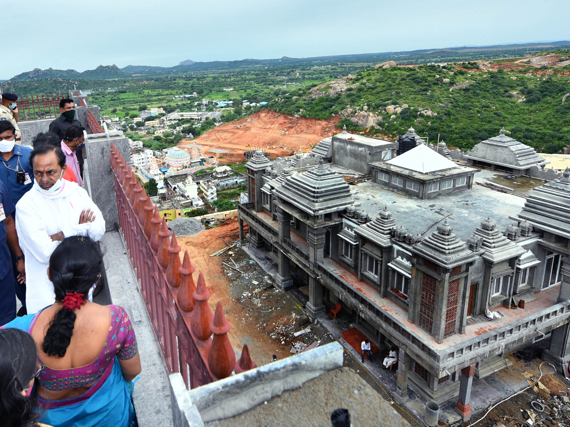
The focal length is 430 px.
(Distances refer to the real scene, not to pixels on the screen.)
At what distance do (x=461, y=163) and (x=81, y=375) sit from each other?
1001 inches

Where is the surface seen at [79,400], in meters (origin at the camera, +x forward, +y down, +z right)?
(2.98, 1.30, -1.43)

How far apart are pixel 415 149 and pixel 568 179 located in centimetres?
682

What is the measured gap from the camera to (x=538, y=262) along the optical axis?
1470 centimetres

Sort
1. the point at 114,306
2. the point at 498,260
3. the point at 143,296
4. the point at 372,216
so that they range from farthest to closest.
the point at 372,216 → the point at 498,260 → the point at 143,296 → the point at 114,306

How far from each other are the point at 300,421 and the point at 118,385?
4.69 feet

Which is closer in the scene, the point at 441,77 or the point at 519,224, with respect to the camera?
the point at 519,224

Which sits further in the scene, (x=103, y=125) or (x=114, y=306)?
(x=103, y=125)

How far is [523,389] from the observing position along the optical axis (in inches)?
580

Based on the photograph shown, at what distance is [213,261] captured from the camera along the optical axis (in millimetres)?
25859

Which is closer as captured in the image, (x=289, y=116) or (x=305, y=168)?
(x=305, y=168)

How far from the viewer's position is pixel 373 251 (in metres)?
15.3

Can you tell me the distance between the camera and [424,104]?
60531 mm

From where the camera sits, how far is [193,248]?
27.9 m

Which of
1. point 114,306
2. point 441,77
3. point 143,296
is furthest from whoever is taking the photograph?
point 441,77

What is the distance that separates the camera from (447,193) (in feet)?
65.1

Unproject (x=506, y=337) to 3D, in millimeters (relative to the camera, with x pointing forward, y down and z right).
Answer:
(13125, 3801, 6792)

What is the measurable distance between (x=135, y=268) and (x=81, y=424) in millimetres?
2942

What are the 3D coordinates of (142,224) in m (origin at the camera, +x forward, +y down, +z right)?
(4.52, 0.12, -1.50)

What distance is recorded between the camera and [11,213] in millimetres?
5184

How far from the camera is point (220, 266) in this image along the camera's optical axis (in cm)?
2508

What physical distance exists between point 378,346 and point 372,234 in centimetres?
455

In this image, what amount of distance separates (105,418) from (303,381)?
148cm
